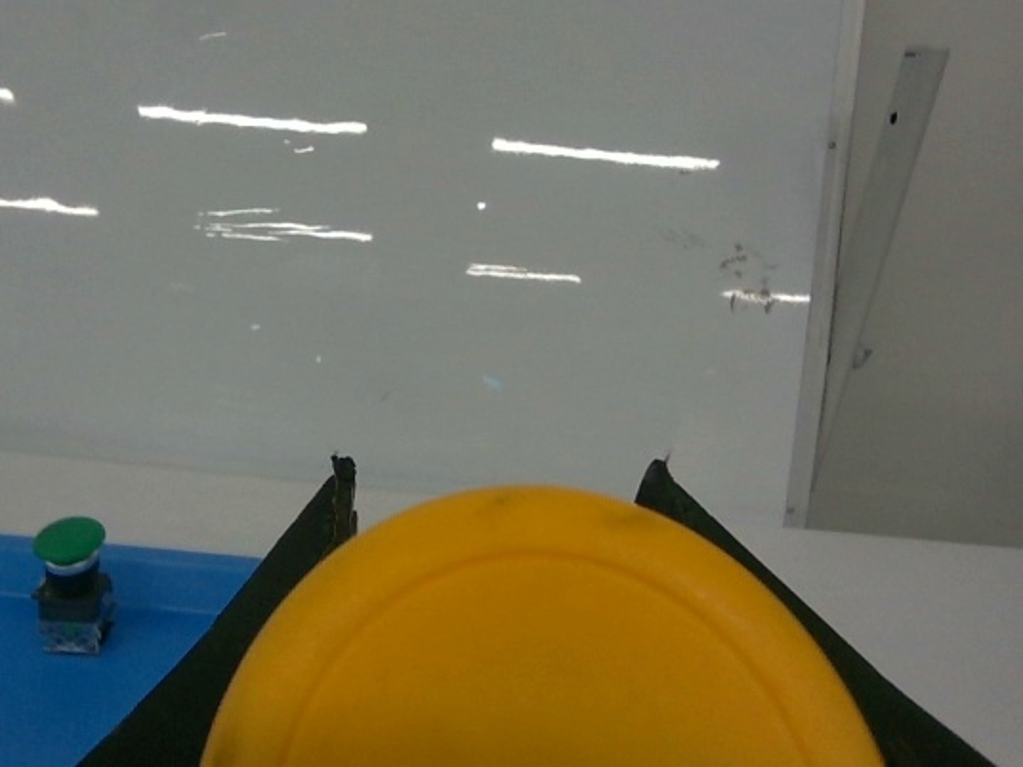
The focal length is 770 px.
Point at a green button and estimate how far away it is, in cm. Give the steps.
Pixel: (71, 538)
Endpoints: (33, 541), (102, 541)
Apparent size = 102 − 33 = 69 px
Actual size ≈ 3.7 cm
Depth = focal length × actual size / apparent size = 770 × 3.7 / 69 = 41.3 cm
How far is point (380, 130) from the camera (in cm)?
64.0
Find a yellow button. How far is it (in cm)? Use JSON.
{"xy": [502, 624], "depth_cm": 6.8}
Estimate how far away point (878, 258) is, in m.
0.617
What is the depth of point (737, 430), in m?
0.657
